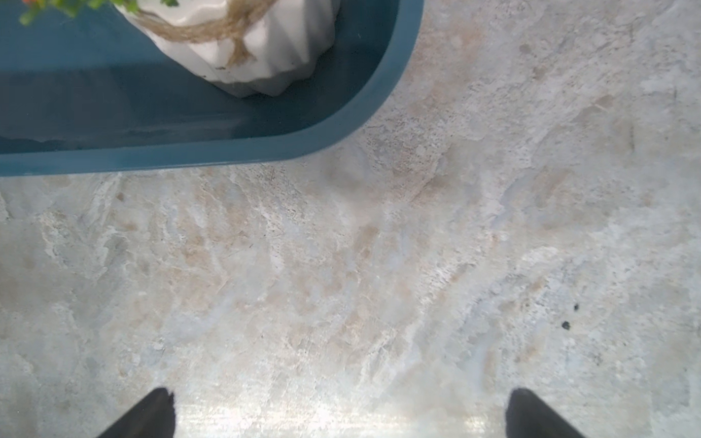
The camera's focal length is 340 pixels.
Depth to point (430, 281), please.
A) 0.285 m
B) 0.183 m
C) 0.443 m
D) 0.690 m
B) 0.183 m
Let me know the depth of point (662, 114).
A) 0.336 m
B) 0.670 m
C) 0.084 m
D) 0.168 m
D) 0.168 m
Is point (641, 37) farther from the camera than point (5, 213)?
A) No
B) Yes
A) No
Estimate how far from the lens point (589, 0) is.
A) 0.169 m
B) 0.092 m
A) 0.169 m
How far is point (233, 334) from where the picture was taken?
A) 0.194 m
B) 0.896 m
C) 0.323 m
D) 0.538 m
A) 0.194 m
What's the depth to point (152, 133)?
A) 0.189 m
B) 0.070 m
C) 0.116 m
A) 0.189 m
